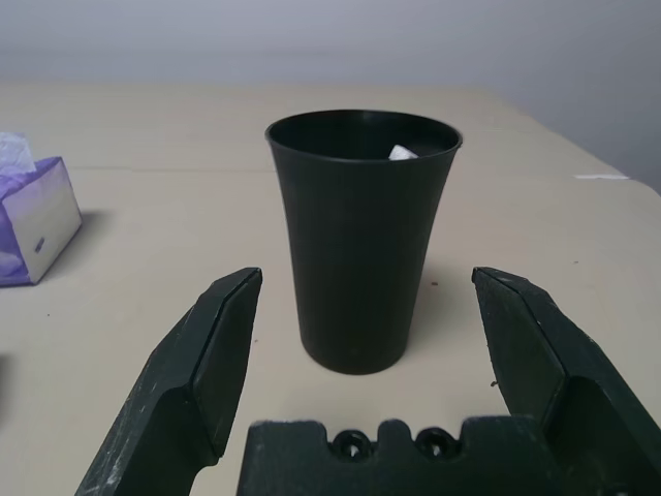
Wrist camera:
Range to the point at (36, 439)? Use cm.
Answer:
~17.9 centimeters.
I'm checking: the point at (496, 439) further than 8.8 centimeters from the camera?
Answer:
No.
Say the depth of the point at (29, 53). Use cm.
Answer:
~132.0 centimeters.
Depth order question: does the point at (187, 78) come after the point at (115, 218) going away from the camera?
Answer:
Yes.
Could you check which is nearer to the camera, the point at (260, 208) or the point at (428, 54)?
Answer:
The point at (260, 208).
Can you measure the point at (428, 54) to the point at (187, 78)? Use cm.
Answer:
~78.9 centimeters.
